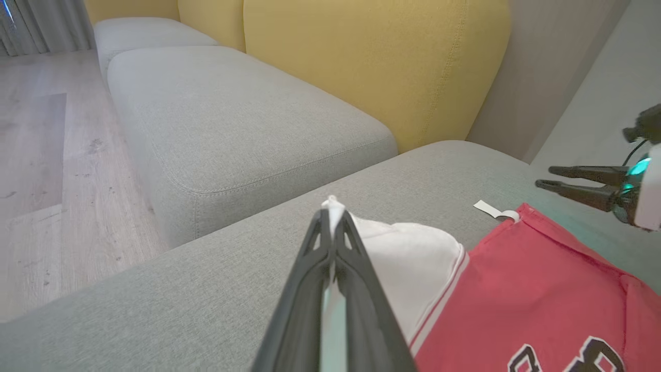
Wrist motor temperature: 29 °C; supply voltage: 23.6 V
Prompt: Order the point at (x=337, y=166) and the point at (x=142, y=278) by distance to the camera: which is closest?
Response: point at (x=142, y=278)

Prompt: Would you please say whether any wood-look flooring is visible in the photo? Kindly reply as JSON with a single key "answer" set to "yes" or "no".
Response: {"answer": "yes"}

Prompt: Which object has the greater depth, the point at (x=161, y=107) or the point at (x=496, y=225)?
Response: point at (x=161, y=107)

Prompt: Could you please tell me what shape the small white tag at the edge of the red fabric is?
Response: The small white tag is roughly rectangular, like a short strip.

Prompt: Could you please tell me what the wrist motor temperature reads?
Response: The wrist motor temperature reads 29 °C.

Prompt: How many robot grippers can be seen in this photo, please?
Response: There are two robot grippers in view.

Prompt: i need the depth for the yellow backrest @ (x=387, y=62)
(in inches) Digits only.
Response: 27.0

